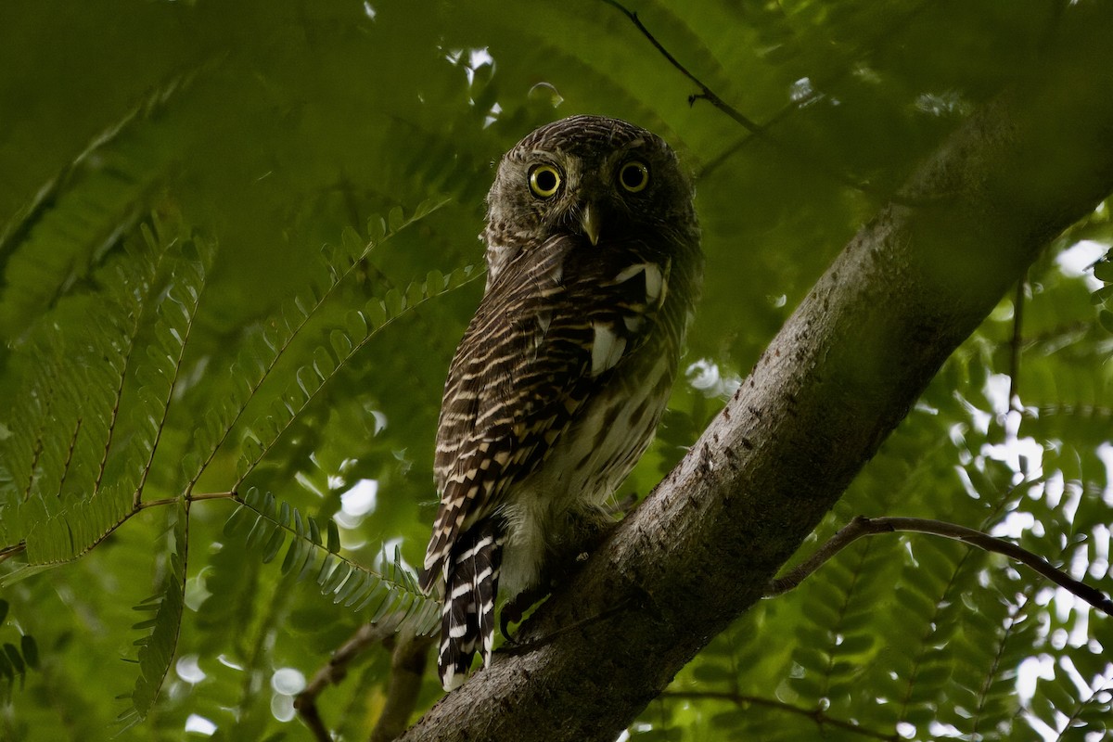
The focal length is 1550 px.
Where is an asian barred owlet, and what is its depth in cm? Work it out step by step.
Pixel: (556, 365)
Edges: (457, 685), (631, 124)
Span in pixels = √((631 − 457)² + (685 − 124)²) = 587 px
Physical span ≈ 21.0 cm
Depth = focal length × physical span ÷ span in pixels = 1550 × 21.0 ÷ 587 = 55.5 cm
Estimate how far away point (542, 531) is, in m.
0.55
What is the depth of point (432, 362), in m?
0.60
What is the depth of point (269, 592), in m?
0.60
